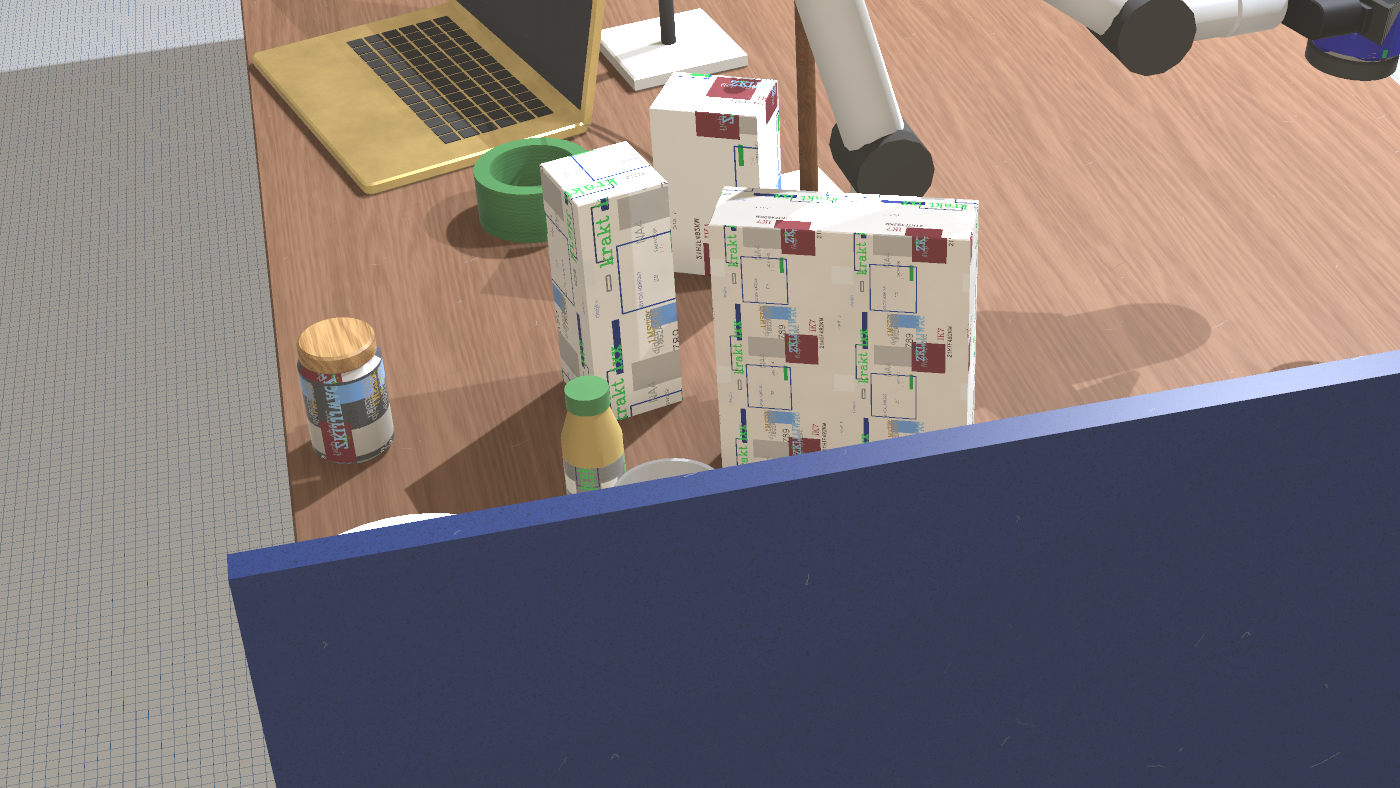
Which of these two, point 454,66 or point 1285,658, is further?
point 454,66

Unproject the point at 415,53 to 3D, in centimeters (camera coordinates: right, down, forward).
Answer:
(-28.6, -34.2, 215.1)

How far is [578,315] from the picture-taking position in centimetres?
158.7

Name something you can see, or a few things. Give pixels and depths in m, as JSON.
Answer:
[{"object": "laptop", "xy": [442, 84], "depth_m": 2.090}]

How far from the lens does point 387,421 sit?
5.238 ft

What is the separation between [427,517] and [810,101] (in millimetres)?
537

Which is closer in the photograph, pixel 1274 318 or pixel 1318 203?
pixel 1274 318

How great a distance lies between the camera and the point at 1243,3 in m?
1.494

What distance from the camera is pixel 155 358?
3001 millimetres

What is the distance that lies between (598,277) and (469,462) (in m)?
0.172

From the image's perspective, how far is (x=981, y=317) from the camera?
171.8 centimetres

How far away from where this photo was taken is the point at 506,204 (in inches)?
72.32

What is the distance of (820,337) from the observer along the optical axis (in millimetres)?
1469

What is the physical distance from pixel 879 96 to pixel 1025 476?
0.460 metres

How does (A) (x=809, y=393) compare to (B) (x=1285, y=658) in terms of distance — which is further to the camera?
(A) (x=809, y=393)

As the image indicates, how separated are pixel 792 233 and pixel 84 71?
2668mm

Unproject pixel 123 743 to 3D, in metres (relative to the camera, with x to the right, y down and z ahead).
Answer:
(-0.635, 0.385, 2.357)

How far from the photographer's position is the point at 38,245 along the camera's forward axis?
3283mm
